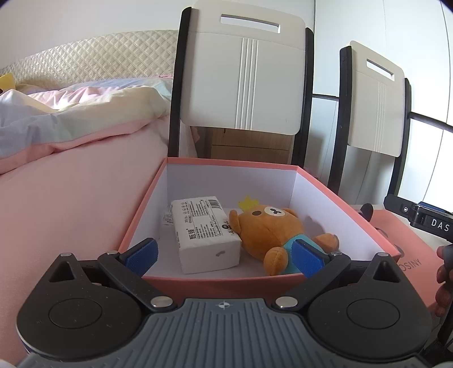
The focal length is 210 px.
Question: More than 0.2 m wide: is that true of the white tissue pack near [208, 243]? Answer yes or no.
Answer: No.

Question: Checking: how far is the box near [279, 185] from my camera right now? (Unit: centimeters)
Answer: 46.6 cm.

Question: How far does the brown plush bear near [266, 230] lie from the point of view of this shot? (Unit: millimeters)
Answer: 282 mm.

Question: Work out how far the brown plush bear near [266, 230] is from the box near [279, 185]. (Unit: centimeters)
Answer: 20.6 cm.

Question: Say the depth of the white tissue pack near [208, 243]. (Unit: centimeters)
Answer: 26.9 cm.

